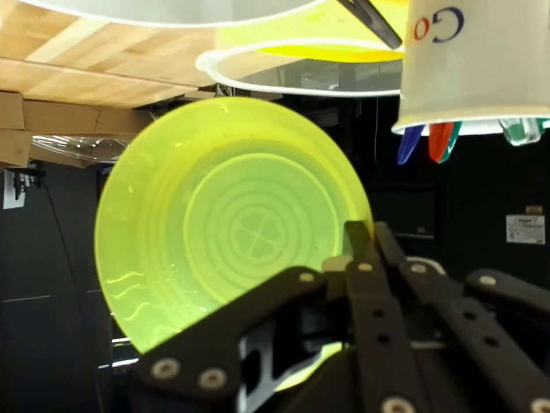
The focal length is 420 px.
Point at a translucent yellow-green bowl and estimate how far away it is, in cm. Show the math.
Position in the image: (232, 197)
Edge pixels: (96, 261), (336, 146)
Apparent span = sqrt((336 - 96)^2 + (261 - 146)^2) = 266 px
Physical span ≈ 11.8 cm
Distance = focal length * physical span / apparent span = 420 * 11.8 / 266 = 18.6 cm
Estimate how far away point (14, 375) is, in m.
4.86
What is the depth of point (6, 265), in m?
4.80
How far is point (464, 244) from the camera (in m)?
1.24
